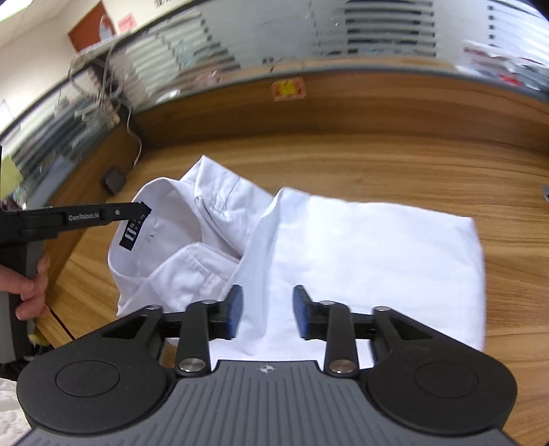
Query: I want to know how far the folded white collared shirt seen at (360,247) is from the camera. Reply in plain English.
Result: Maybe 29.6 cm.
Query: Estimate the distance between the camera and the wooden desk seen at (395,165). Reply in plain English.
Result: Its depth is about 39.4 cm.
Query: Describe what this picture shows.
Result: A white garment lies partly bunched up on a wooden table in front of a black gripper, while a hand at the left holds another black device near the fabric.
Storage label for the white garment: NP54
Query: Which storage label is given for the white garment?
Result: The storage label for the white garment is NP54.
Query: Work out how far the spot at pixel (275,291) is from the camera's viewpoint. Reply in plain English.
Result: It's roughly 28.8 cm from the lens.
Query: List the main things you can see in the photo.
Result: White garment, wooden table, black gripper, hand, black handheld device
Query: From this vantage point, how far off is the spot at pixel (312,86)? Reply in plain English.
Result: Roughly 42.5 cm from the viewpoint.
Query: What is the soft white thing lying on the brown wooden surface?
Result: A white cloth garment
